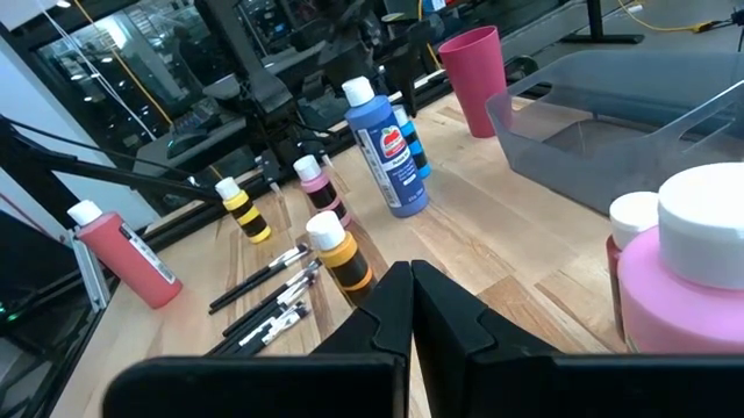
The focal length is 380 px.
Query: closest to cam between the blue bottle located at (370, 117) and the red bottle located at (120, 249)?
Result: the blue bottle
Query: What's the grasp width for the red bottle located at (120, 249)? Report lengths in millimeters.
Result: approximately 50 mm
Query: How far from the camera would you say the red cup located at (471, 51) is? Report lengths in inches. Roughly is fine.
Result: approximately 18 in
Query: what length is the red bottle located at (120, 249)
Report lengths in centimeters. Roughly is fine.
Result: approximately 16 cm
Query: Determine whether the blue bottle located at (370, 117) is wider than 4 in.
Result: nope
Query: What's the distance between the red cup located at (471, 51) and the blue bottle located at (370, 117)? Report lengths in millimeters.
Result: approximately 176 mm
